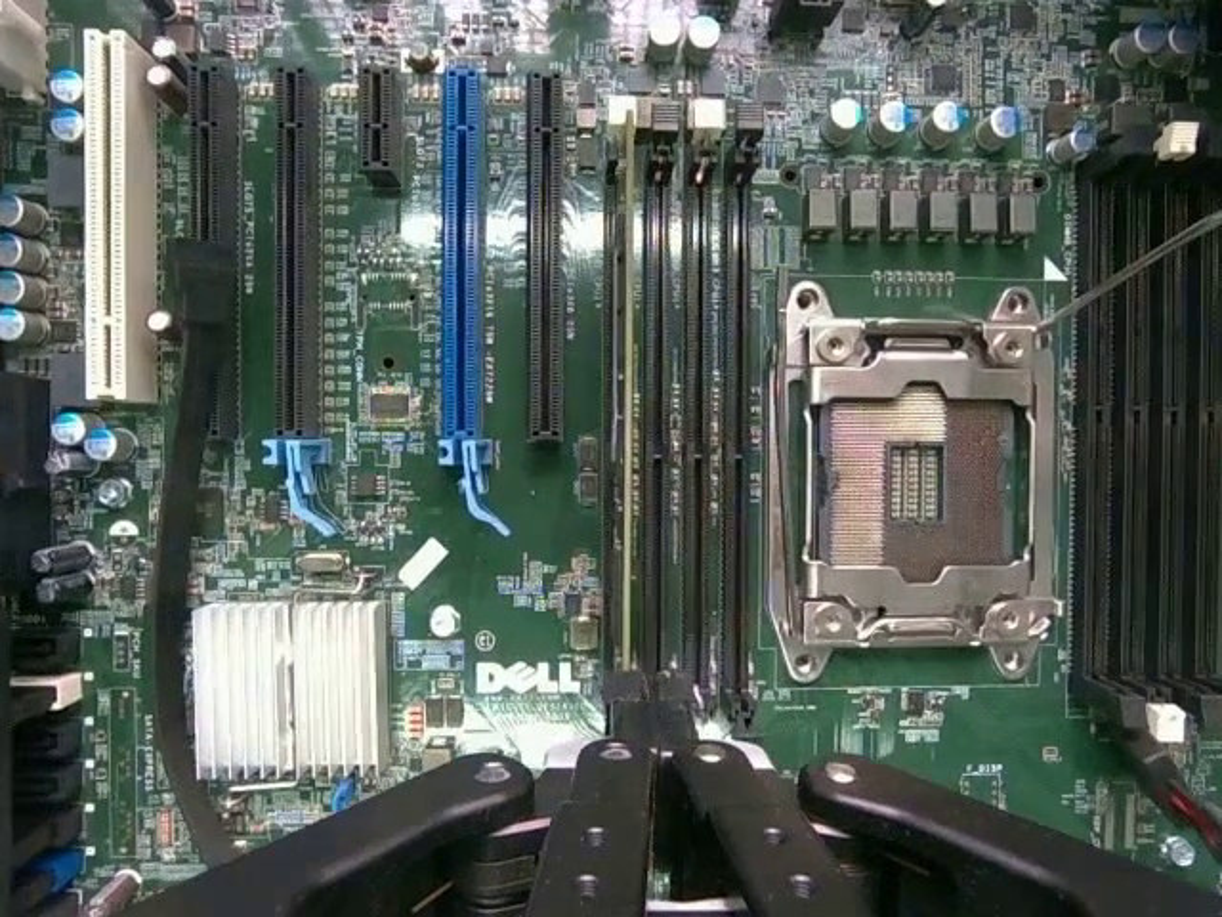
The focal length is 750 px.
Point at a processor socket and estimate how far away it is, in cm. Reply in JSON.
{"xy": [913, 478], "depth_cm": 19.6}
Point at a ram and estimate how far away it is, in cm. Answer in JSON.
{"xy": [625, 383], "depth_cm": 19.2}
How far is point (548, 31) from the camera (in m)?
0.19
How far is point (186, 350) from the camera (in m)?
0.17
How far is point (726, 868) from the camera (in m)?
0.08
